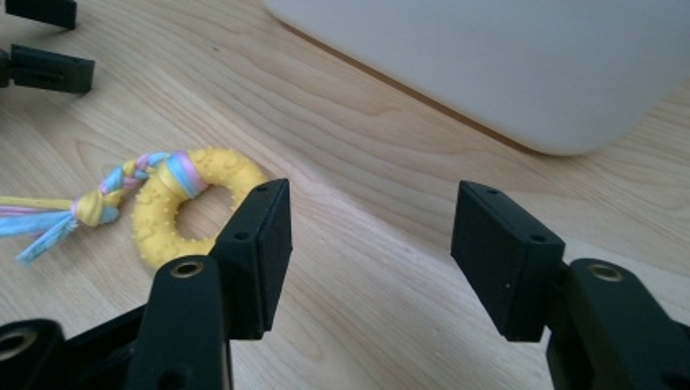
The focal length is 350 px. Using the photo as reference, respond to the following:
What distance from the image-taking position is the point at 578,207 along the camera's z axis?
0.171m

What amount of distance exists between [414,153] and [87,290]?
181 millimetres

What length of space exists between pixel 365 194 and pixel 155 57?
18.9cm

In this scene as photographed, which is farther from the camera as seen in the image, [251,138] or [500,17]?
[251,138]

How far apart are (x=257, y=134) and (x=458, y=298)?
0.141 metres

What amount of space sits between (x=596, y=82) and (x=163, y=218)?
0.193m

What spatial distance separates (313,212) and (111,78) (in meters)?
0.184

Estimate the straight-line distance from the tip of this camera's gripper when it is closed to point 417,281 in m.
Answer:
0.063

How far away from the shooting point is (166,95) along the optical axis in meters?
0.233

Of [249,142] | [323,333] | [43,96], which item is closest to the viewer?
[323,333]

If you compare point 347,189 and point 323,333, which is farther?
point 347,189

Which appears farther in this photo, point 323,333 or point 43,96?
point 43,96

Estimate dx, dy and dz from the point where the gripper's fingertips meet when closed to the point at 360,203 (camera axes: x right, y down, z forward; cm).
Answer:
(0.0, -0.4, 7.0)

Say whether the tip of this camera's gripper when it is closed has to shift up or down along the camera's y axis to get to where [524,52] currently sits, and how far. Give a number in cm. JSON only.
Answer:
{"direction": "up", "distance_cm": 6.4}

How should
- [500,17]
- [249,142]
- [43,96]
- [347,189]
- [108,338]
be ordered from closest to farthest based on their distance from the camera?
[108,338]
[500,17]
[347,189]
[249,142]
[43,96]

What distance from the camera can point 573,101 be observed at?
142 mm

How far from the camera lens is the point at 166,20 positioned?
270mm

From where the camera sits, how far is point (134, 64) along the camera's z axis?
0.251m

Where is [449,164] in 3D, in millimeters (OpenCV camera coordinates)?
(57, -17, 188)

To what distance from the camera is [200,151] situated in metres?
0.179

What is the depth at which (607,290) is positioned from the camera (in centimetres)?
6.4

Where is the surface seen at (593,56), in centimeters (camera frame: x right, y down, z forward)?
(8.8, -4.9, 12.3)

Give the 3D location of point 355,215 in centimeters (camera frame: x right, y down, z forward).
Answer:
(0.6, 1.0, 18.0)

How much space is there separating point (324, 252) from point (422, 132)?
8.7 cm

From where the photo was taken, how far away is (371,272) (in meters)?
0.166

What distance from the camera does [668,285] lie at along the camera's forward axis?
0.496ft

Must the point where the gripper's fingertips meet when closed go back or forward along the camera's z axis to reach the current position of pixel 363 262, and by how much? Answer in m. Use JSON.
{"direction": "forward", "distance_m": 0.056}
